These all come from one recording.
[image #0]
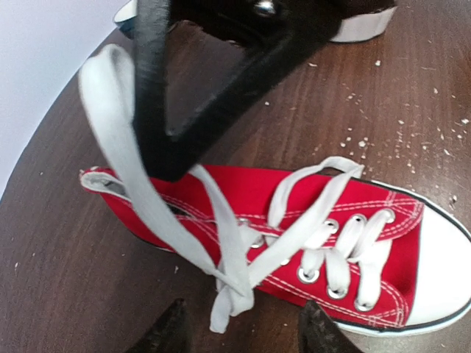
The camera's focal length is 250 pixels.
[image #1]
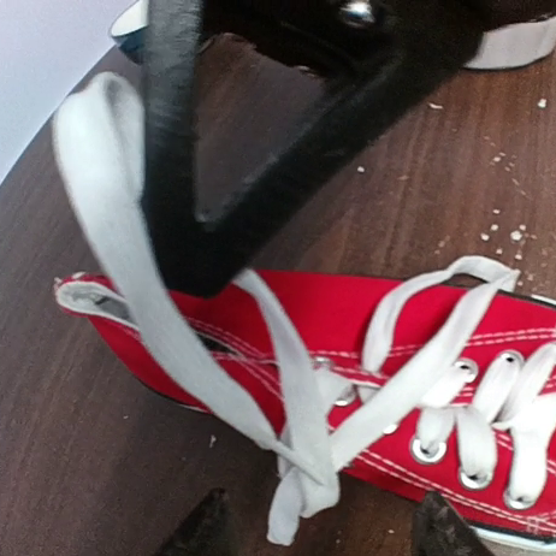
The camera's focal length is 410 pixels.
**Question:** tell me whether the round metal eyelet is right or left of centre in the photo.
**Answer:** right

